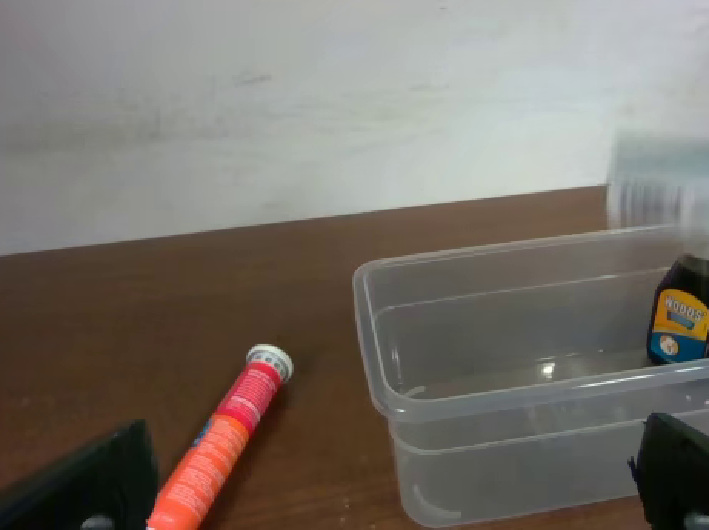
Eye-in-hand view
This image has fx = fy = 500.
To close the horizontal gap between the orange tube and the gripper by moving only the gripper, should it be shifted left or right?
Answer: Left
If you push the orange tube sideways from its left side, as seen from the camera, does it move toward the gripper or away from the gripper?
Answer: Toward the gripper
